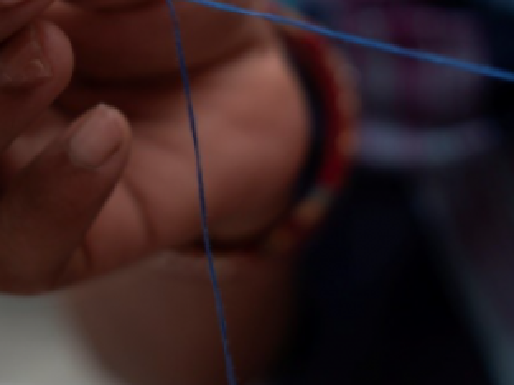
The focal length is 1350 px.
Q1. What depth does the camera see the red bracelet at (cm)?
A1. 28.3 centimetres

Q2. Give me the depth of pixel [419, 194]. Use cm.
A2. 33.8 centimetres

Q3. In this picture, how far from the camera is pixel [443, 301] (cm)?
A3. 33.7 centimetres

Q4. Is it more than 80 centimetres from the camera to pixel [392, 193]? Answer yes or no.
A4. no

